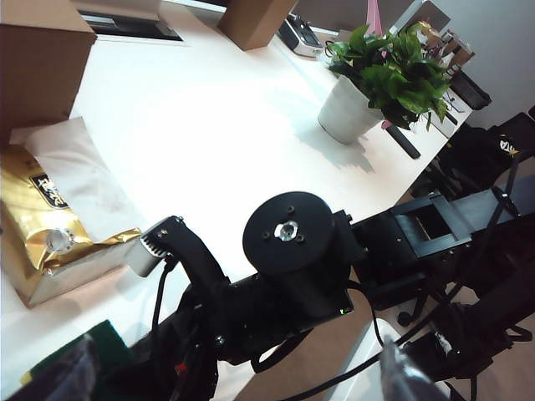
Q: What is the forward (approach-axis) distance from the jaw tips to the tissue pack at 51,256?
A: About 7.0 inches along the axis.
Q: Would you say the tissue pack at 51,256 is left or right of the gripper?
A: For the tissue pack at 51,256, it's left.
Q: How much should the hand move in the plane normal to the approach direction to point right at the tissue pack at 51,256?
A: Shift 6.7 inches to the left and 4.2 inches down.
